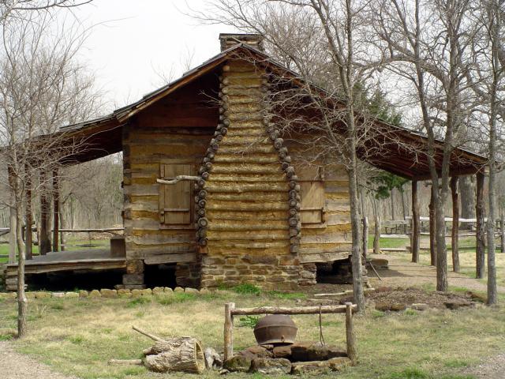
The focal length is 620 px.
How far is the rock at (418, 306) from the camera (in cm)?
1278.1
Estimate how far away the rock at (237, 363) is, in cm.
848.4
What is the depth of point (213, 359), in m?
8.852
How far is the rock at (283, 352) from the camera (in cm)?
886.7
